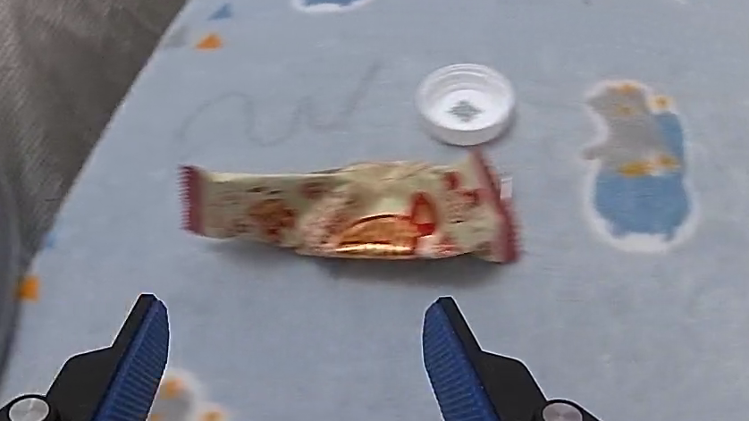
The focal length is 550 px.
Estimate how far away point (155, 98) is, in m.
0.29
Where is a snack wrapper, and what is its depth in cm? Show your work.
Pixel: (363, 209)
Edges: (183, 207), (507, 207)
Apparent size = 507 - 183 = 324 px
True size ~ 11.4 cm
Depth = focal length * true size / apparent size = 550 * 11.4 / 324 = 19.4 cm
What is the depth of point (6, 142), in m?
0.52
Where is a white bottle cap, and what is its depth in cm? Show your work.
Pixel: (467, 105)
Edges: (417, 105), (513, 105)
Apparent size = 513 - 417 = 96 px
True size ~ 4.2 cm
Depth = focal length * true size / apparent size = 550 * 4.2 / 96 = 24.1 cm
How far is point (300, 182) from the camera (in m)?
0.19
